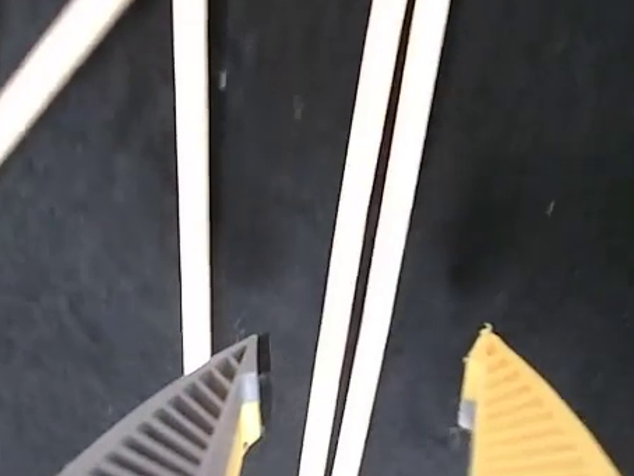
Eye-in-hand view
depth to the spot at (284, 203) (centimeters) ... 13
the spot at (207, 282) depth (from camera) (centimeters) ... 13
closer one (the spot at (77, 207), the spot at (513, 461)) ... spot at (513, 461)
range the spot at (468, 98) to the spot at (207, 282) (centimeters) ... 6
the spot at (77, 207) to the spot at (429, 412) dist (centimeters) ... 9
